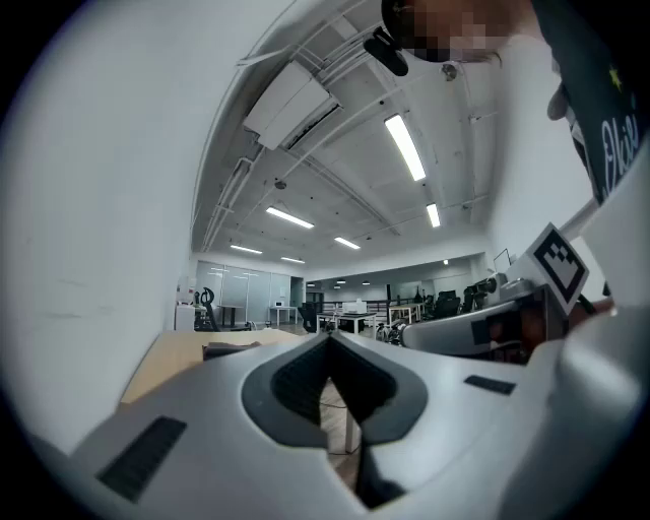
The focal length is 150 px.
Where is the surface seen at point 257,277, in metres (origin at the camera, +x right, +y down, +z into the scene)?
(-2.396, 0.610, 5.046)

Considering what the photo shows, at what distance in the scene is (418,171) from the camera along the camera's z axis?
71.56 inches

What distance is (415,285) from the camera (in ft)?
16.656

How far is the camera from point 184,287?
1733 mm

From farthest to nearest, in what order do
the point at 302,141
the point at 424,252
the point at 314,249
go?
1. the point at 314,249
2. the point at 424,252
3. the point at 302,141

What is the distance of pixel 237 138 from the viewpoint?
175.6cm

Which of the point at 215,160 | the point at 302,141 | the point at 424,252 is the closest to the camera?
the point at 302,141

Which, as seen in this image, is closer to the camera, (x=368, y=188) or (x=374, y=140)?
(x=374, y=140)

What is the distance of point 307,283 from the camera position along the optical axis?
17.523 ft

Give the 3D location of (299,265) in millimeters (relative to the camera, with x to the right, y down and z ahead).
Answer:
(-1011, 197, 5635)

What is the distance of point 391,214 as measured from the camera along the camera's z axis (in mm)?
4065

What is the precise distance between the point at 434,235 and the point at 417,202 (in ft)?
5.613

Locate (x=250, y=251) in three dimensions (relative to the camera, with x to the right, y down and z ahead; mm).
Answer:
(-2673, -317, 5059)

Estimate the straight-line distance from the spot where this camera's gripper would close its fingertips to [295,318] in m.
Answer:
5.500

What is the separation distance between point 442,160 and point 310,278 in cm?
491.3

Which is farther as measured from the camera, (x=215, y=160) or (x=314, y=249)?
(x=314, y=249)

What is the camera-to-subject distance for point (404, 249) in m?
4.931

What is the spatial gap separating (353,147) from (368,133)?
336mm

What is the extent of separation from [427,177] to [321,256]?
14.046 feet

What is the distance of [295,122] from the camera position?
129.1 cm

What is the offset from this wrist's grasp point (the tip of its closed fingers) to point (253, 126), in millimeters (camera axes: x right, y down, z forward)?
(-796, -1507, 1136)

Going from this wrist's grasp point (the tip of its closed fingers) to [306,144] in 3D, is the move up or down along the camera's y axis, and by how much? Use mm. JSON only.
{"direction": "up", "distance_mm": 1837}

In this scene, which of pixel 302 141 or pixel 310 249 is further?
pixel 310 249

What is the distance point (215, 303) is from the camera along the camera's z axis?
160.16 inches

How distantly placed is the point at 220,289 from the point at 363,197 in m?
4.929

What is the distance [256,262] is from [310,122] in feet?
15.339

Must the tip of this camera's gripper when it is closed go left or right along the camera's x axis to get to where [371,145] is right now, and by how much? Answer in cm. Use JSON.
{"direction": "right", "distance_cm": 72.2}
